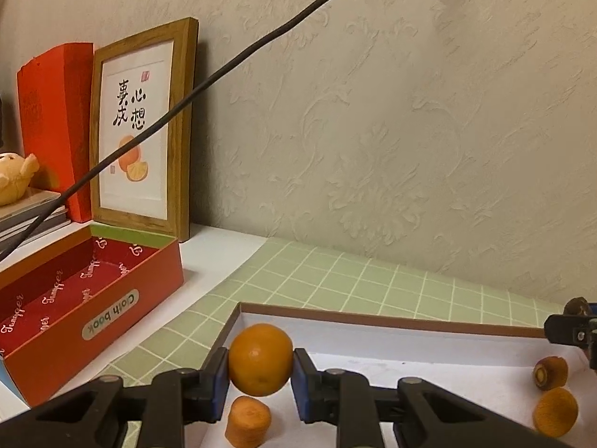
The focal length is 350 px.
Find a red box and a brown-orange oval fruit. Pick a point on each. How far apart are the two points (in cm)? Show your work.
Red box: pixel (56, 81), depth ≈ 52.5 cm
Brown-orange oval fruit: pixel (261, 349), depth ≈ 14.5 cm
Gap across the image ≈ 57.1 cm
Depth gap = 52.5 − 14.5 = 38.0 cm
Straight-line distance = √(gap across the image² + depth gap²) = √(57.1² + 38.0²) = 68.6 cm
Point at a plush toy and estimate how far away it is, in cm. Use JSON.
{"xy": [1, 179], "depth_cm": 54.4}
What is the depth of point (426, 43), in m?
0.326
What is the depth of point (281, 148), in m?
0.491
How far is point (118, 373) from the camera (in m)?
0.291
